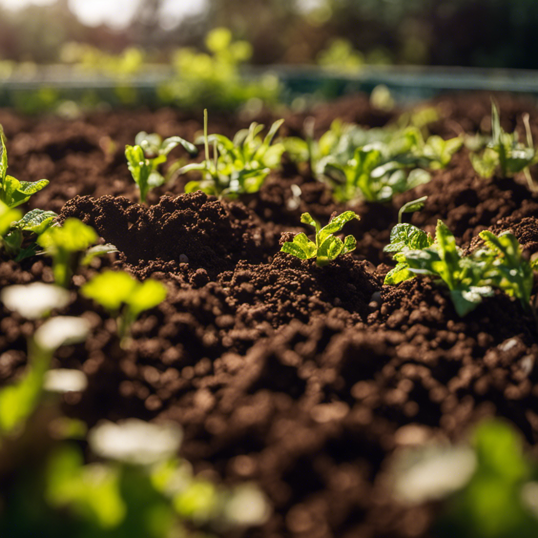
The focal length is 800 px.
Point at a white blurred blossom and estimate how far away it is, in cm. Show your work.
Position in the image: (135, 441)
Endpoints: (88, 440), (180, 442)
Span in the image = √((180 − 88)² + (442 − 440)²) = 92 px
Real span ≈ 4.3 cm
Distance = focal length × real span ÷ span in the image = 800 × 4.3 ÷ 92 = 37.4 cm
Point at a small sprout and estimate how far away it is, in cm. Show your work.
Position in the image: (236, 161)
Endpoints: (185, 186), (281, 143)
Span in the image = √((281 − 185)² + (186 − 143)²) = 105 px
Real span ≈ 8.6 cm
Distance = focal length × real span ÷ span in the image = 800 × 8.6 ÷ 105 = 65.5 cm
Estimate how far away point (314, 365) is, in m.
0.459
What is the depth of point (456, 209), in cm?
65.1
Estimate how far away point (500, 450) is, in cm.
35.3
